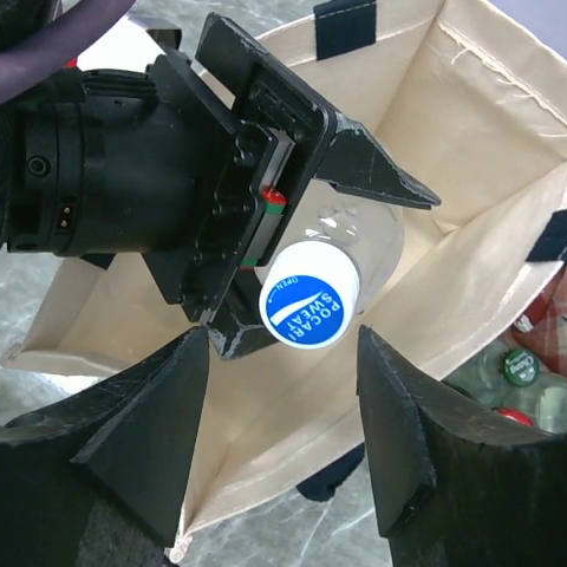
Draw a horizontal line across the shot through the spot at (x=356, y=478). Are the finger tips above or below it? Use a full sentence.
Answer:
In the shot, the finger tips are above the spot at (x=356, y=478).
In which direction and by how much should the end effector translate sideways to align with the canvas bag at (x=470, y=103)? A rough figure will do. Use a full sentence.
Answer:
To line the gripper up with the canvas bag, it needs to move 13 centimeters to the right.
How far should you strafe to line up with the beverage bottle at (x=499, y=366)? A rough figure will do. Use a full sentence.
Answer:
To be in line with the beverage bottle at (x=499, y=366), the fingertips should slide 15 centimeters to the right.
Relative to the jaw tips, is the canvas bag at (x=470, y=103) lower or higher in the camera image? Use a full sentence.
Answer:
The canvas bag at (x=470, y=103) is higher in the camera image.
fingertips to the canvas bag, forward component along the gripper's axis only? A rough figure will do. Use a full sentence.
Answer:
To be level with the canvas bag, the gripper must still advance 22 centimeters.
